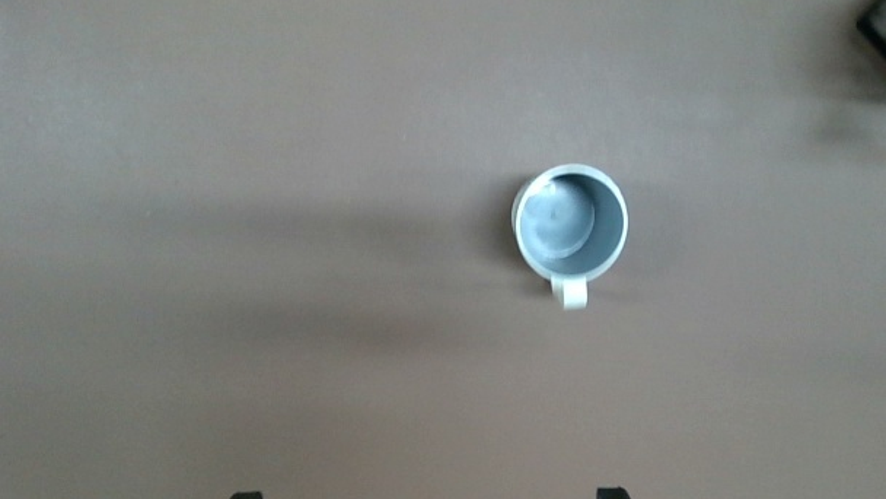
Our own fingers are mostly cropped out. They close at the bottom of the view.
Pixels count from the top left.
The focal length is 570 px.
From the fingertips, how would one move along the gripper's axes to arrive at the cup near (569, 210)? In meters, please. A rough figure will do. right by 0.10, up by 0.09, forward by 0.33
